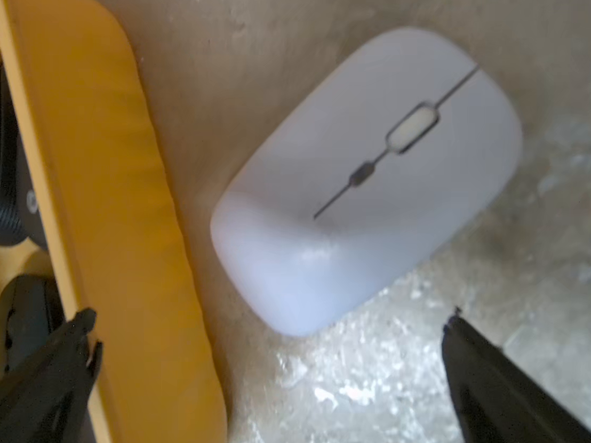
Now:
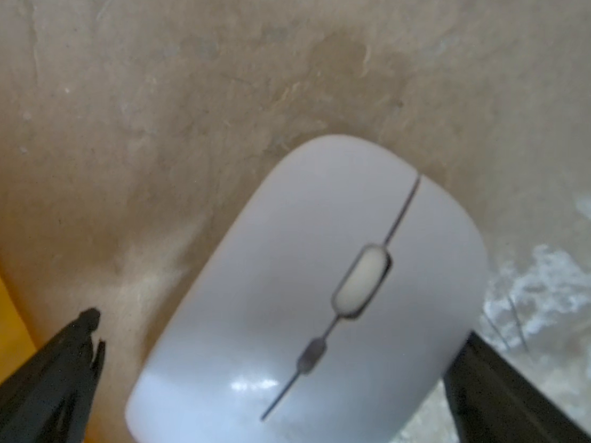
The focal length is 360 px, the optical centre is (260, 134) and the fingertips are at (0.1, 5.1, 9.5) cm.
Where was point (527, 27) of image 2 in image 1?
out of view
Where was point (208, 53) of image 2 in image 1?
out of view
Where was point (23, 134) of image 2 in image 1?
[166, 32]
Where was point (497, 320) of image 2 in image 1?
[514, 177]
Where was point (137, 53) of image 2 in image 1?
out of view
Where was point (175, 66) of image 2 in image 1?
out of view
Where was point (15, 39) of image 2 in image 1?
out of view
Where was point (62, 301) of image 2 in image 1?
[177, 154]
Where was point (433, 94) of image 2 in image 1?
out of view
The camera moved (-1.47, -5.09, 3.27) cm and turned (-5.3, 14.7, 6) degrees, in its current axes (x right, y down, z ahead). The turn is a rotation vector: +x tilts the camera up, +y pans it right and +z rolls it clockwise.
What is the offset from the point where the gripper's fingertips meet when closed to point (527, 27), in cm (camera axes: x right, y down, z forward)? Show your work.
Match in image 1: out of view, so can't triangulate
Depth by eye: about 8.1 cm
Right of the camera: about 6.0 cm
Down from the camera: about -2.2 cm
From the fingertips = (right, down, depth) - fingertips = (6.0, -2.2, 8.1) - (0.1, 5.1, 9.5) = (5.9, -7.3, -1.4) cm
Between the fingers? no
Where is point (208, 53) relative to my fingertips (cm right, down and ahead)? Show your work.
Match in image 1: out of view, so can't triangulate
Depth by eye: about 9.5 cm
Right of the camera = (x - centre x) * depth / focal length = (208 - 260) * 9.5 / 360 = -1.4 cm
Down from the camera = (y - centre y) * depth / focal length = (53 - 134) * 9.5 / 360 = -2.1 cm
From the fingertips = (right, down, depth) - fingertips = (-1.4, -2.1, 9.5) - (0.1, 5.1, 9.5) = (-1.5, -7.2, 0.0) cm
Between the fingers? no
